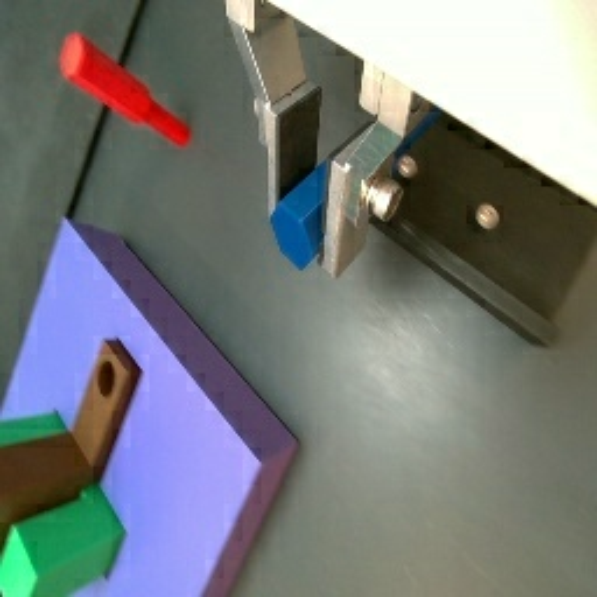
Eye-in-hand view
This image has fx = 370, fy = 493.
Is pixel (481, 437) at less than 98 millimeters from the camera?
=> No
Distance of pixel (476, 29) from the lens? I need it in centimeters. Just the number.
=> 6.0
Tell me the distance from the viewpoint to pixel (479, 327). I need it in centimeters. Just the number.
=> 20.8
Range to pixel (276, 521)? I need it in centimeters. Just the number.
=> 25.6
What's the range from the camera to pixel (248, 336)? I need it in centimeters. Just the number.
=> 27.7
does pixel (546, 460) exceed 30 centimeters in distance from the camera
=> No
